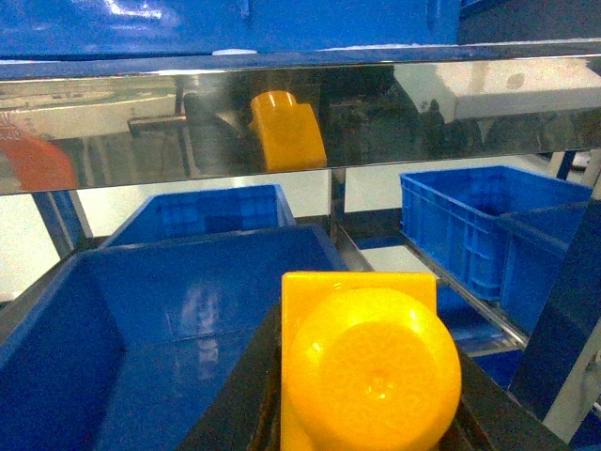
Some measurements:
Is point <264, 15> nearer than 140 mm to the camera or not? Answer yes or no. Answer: no
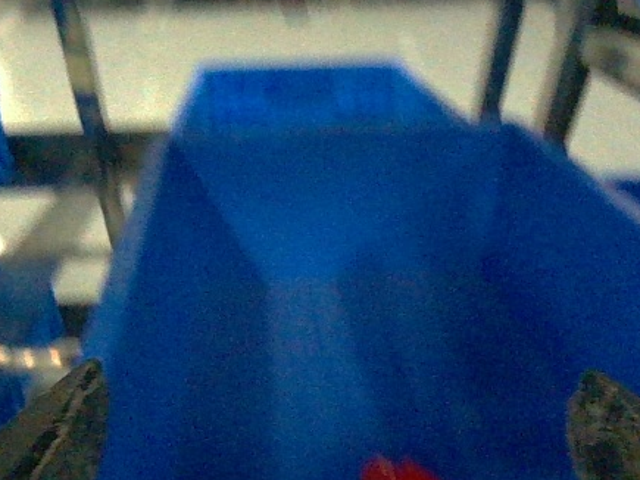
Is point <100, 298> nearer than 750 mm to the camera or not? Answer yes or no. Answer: yes
